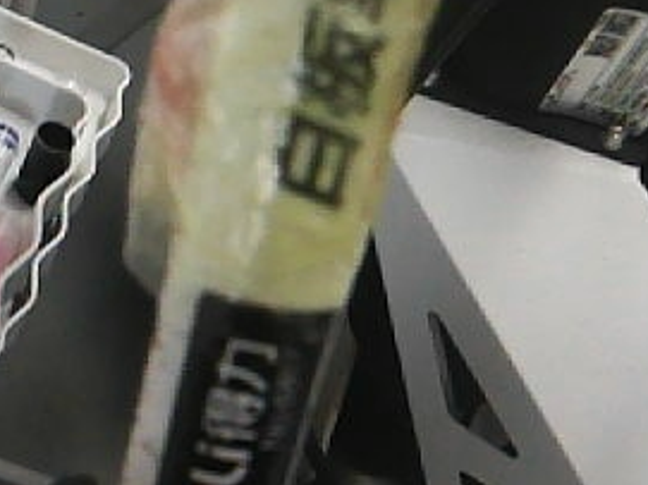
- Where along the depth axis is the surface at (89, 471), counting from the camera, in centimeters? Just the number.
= 105.1
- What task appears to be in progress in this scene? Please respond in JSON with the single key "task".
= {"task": "handling or sorting stationery items"}
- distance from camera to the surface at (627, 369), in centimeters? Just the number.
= 42.5
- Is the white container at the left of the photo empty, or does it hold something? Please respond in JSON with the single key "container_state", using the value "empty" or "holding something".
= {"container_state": "holding something"}
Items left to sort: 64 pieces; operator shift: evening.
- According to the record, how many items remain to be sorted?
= 64 pieces
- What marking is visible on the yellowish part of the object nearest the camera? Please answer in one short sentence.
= It bears large, dark Chinese characters.
